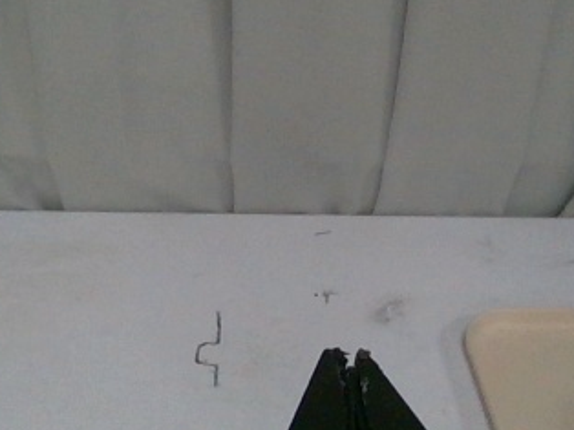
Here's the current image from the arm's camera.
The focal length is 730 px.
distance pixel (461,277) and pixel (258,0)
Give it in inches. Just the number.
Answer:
10
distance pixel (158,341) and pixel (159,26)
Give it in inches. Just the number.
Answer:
9
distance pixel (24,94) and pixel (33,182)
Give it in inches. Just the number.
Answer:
3
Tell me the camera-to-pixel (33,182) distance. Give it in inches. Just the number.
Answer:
24
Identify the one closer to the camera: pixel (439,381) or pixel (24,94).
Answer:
pixel (439,381)
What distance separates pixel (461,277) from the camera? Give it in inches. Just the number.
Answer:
22
